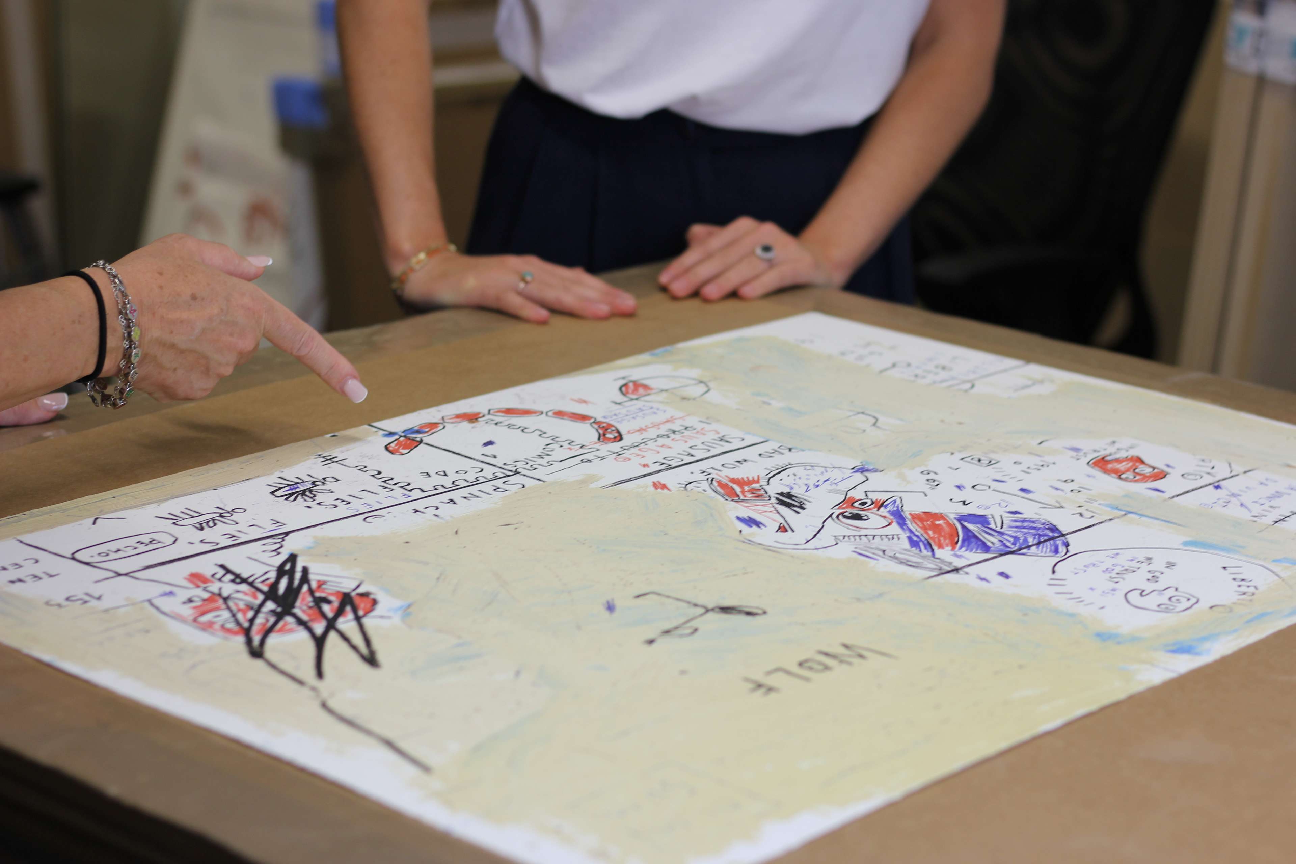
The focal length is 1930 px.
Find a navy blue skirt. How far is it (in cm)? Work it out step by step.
Position in the image: (655, 187)
Endpoints: (484, 171), (907, 222)
Apparent size = √((907 - 484)² + (222 - 171)²) = 426 px
Real size ≈ 33.7 cm
Depth = focal length · real size / apparent size = 1930 · 33.7 / 426 = 152.7 cm
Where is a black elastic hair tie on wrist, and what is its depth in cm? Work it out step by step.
Position in the image: (100, 324)
Endpoints: (88, 273), (100, 376)
Apparent size = √((100 - 88)² + (376 - 273)²) = 104 px
Real size ≈ 5.4 cm
Depth = focal length · real size / apparent size = 1930 · 5.4 / 104 = 100.2 cm
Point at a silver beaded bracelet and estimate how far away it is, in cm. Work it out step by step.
Position in the image: (127, 347)
Endpoints: (112, 266), (115, 407)
Apparent size = √((115 - 112)² + (407 - 266)²) = 141 px
Real size ≈ 7.6 cm
Depth = focal length · real size / apparent size = 1930 · 7.6 / 141 = 104.0 cm
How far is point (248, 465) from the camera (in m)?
1.067
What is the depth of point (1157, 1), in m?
2.044
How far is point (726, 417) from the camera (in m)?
1.156
